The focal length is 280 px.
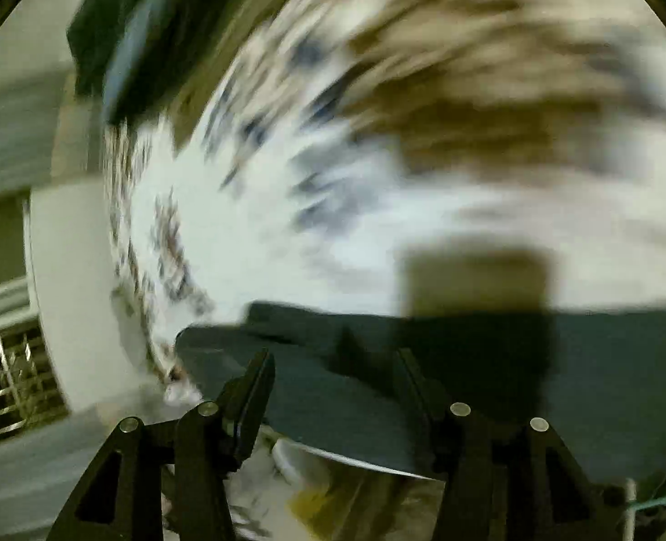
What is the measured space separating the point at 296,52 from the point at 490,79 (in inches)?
4.59

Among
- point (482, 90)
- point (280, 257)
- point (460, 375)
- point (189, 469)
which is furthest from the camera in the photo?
point (280, 257)

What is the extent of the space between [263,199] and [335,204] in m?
0.06

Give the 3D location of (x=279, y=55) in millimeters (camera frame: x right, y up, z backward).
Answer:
(-36, 143, -143)

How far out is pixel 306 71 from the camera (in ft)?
0.44

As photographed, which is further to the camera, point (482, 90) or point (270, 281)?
point (270, 281)

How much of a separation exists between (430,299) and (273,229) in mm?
113

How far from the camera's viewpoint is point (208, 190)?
22.9cm

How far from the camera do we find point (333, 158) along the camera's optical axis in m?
0.14

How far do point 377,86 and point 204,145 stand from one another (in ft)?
0.58

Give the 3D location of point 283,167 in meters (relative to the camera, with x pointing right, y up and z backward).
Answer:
(-0.031, 0.065, -0.166)

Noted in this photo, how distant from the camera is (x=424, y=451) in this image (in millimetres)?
68

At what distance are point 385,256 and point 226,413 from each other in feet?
0.34

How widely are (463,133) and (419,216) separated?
4.4 centimetres

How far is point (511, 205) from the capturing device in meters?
0.09

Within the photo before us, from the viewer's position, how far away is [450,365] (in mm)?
130

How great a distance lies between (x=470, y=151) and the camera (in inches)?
3.91

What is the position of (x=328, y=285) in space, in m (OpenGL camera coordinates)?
(-0.003, -0.009, -0.171)

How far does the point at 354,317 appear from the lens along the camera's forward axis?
0.557 ft

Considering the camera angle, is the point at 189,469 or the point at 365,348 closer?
the point at 189,469

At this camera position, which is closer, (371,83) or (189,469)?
(189,469)

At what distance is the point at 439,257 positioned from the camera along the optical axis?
12.2 centimetres

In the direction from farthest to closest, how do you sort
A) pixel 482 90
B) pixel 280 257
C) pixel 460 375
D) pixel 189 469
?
pixel 280 257
pixel 460 375
pixel 482 90
pixel 189 469
